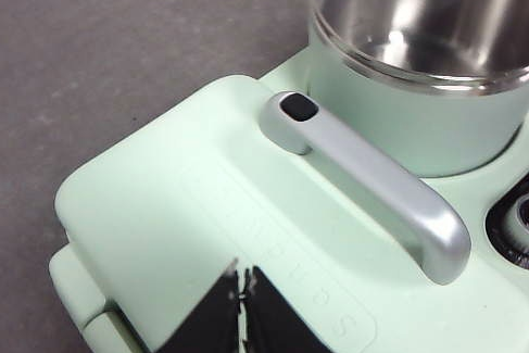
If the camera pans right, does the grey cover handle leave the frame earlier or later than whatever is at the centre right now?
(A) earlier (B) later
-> B
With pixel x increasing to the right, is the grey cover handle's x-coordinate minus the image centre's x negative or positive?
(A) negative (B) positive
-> B
